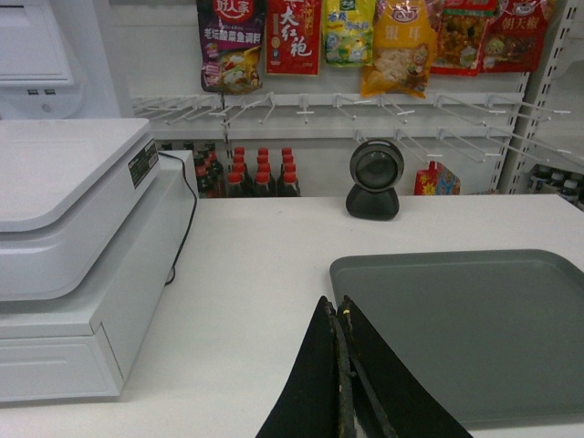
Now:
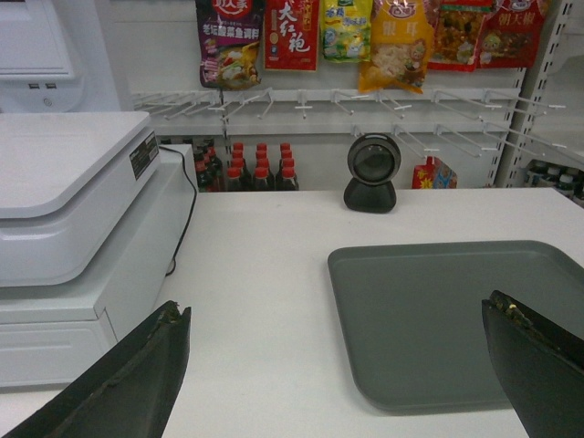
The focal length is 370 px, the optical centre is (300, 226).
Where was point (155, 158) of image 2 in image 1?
[155, 165]
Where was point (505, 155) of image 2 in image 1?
[509, 160]
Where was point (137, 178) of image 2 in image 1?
[136, 186]
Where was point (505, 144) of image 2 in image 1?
[509, 149]
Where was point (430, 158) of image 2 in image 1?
[432, 163]
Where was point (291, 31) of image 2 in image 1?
[293, 35]
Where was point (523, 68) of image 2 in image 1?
[526, 73]
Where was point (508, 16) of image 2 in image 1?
[512, 21]
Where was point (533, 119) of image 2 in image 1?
[536, 124]
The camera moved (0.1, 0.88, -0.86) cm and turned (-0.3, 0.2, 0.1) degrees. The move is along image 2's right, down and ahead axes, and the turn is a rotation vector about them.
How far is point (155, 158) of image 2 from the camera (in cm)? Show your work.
In image 1: (155, 165)
Lens distortion: small
Corrected for the turn = (155, 165) rotated by (0.3, -0.2, -0.1) degrees = (153, 163)
Disparity in y = 163 − 158 = 5 px, too small to triangulate
Depth ≈ 49.9 cm
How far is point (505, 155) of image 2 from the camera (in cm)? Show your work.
In image 1: (509, 160)
Lens distortion: small
Corrected for the turn = (509, 160) rotated by (0.3, -0.2, -0.1) degrees = (507, 158)
Disparity in y = 158 − 155 = 3 px, too small to triangulate
Depth ≈ 120.9 cm
